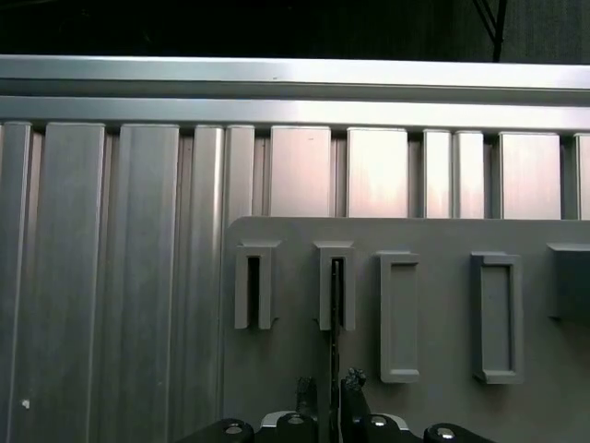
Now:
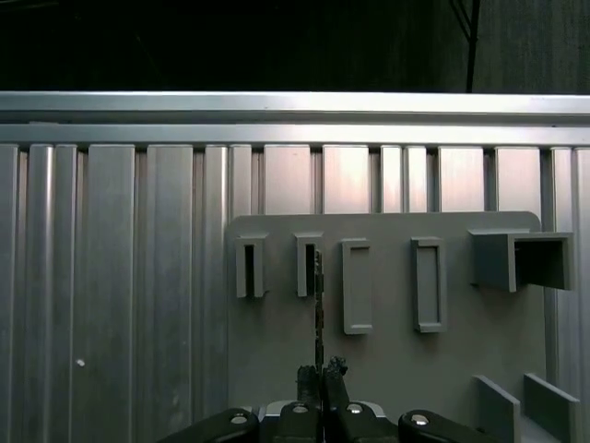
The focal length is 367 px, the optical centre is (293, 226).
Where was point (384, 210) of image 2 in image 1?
[428, 215]
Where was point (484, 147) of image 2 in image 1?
[560, 134]
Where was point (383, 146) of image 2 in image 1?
[426, 130]
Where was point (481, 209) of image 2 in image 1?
[558, 218]
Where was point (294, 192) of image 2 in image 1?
[309, 189]
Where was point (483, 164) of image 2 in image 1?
[559, 157]
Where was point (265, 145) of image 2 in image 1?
[273, 126]
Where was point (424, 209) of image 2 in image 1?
[480, 216]
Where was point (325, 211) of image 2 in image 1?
[350, 215]
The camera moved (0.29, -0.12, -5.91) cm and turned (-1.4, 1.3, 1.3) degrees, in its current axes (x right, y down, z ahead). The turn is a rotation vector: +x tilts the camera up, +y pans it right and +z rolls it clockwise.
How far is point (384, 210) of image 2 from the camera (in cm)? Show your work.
Same point in image 1: (428, 215)
Lens distortion: small
Corrected for the turn = (428, 215) rotated by (1.4, -1.3, -1.3) degrees = (418, 203)
Parallax in x = 418 - 384 = 34 px
Pixels from centre = 418 - 293 = 125 px
Depth = (focal length * move right - pixels from centre * move ahead) / parallax = (367 * 0.29 - 125 * (-5.91)) / 34 = (106.43 - (-738.75)) / 34 = 845.18 / 34 = 24.9 cm
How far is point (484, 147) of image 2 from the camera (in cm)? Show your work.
Same point in image 1: (560, 134)
Lens distortion: small
Corrected for the turn = (560, 134) rotated by (1.4, -1.3, -1.3) degrees = (547, 120)
Parallax in x = 547 - 484 = 63 px
Pixels from centre = 547 - 293 = 254 px
Depth = (focal length * move right - pixels from centre * move ahead) / parallax = (367 * 0.29 - 254 * (-5.91)) / 63 = (106.43 - (-1501.14)) / 63 = 1607.57 / 63 = 25.5 cm
